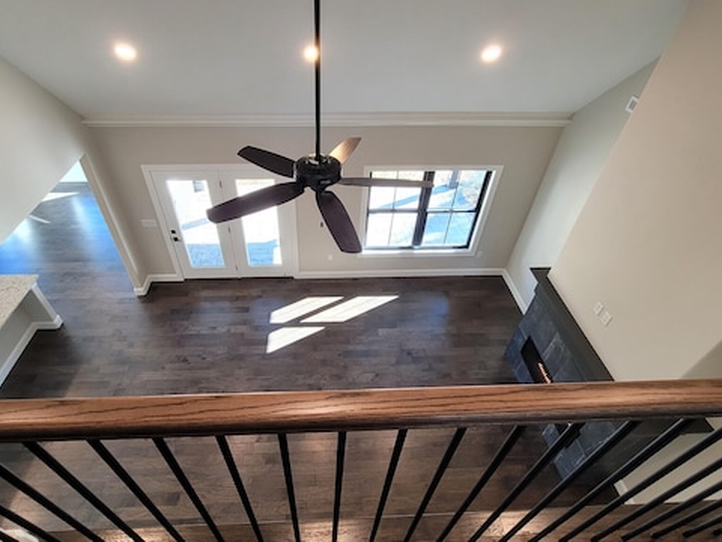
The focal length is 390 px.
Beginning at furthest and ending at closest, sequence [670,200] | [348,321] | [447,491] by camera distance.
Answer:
[348,321] → [447,491] → [670,200]

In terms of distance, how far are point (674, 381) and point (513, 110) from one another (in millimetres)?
4059

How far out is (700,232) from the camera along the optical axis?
8.13 ft

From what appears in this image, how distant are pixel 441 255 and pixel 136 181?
4138 mm

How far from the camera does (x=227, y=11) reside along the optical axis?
2.46 metres

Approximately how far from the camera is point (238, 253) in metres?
5.31

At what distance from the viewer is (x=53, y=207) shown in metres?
6.70

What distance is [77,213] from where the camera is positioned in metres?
6.59

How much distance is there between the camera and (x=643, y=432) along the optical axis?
296 centimetres

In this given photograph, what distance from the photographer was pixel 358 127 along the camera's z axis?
4.29 metres

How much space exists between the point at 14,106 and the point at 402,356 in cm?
431

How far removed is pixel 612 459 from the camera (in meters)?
3.29

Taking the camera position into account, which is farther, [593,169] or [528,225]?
[528,225]

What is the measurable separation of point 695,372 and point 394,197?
3.51m

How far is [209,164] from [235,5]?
7.43ft

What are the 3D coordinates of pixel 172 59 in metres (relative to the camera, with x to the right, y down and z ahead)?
(-1.49, -1.66, 2.93)

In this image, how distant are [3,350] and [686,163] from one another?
20.4 feet

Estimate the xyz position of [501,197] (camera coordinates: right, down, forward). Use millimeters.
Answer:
(1794, -941, 5143)

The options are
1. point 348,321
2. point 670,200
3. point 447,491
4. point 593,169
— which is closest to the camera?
point 670,200

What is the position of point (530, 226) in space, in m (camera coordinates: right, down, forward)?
(2.21, -0.58, 5.28)

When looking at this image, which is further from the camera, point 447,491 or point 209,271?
point 209,271

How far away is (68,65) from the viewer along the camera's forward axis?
9.60 ft

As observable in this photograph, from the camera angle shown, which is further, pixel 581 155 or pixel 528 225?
pixel 528 225
